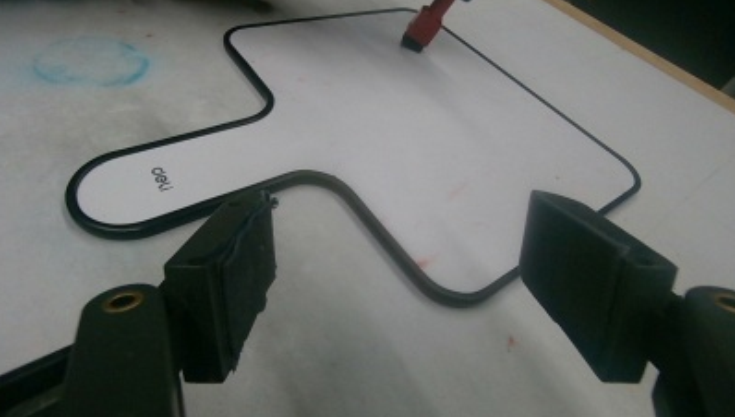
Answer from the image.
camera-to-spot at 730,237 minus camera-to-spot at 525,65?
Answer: Estimated -8.2 cm.
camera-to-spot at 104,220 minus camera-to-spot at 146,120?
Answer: Estimated -4.0 cm.
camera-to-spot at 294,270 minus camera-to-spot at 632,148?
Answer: Estimated -10.3 cm.
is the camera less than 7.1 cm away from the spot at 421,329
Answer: no
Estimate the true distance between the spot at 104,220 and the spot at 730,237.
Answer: Around 28.6 cm, point to point.
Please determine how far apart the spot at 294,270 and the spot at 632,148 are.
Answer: They're about 22.2 cm apart.
